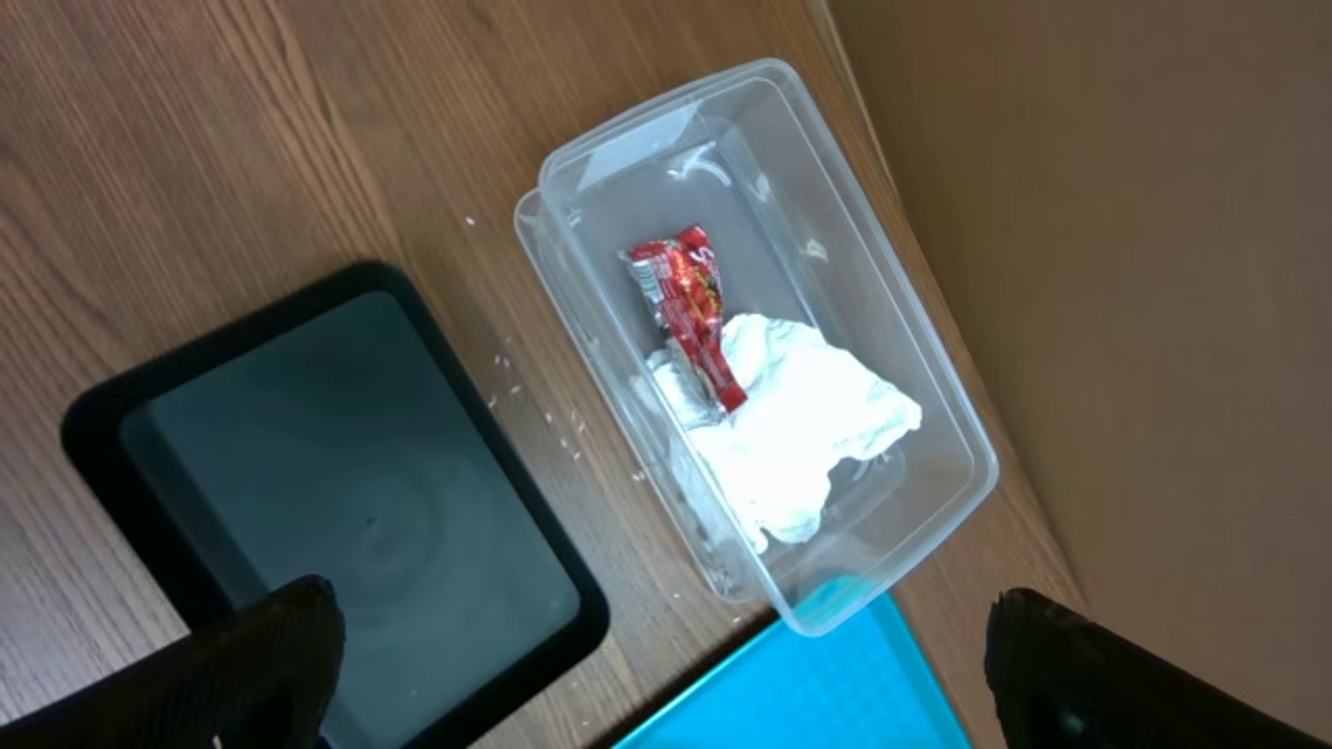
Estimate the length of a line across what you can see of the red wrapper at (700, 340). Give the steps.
Physical span ~ 12.6 cm
Endpoints: (664, 240), (725, 408)
Span in the image = sqrt((725 - 664)**2 + (408 - 240)**2) = 179 px
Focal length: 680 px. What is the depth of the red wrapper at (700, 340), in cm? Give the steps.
Distance from the camera = focal length * physical span / span in the image = 680 * 12.6 / 179 = 47.9 cm
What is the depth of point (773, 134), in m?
0.461
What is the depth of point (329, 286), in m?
0.412
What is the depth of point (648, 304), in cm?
46.8
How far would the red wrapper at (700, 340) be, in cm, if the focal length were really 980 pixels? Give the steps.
Distance from the camera = focal length * physical span / span in the image = 980 * 12.6 / 179 = 69.0 cm
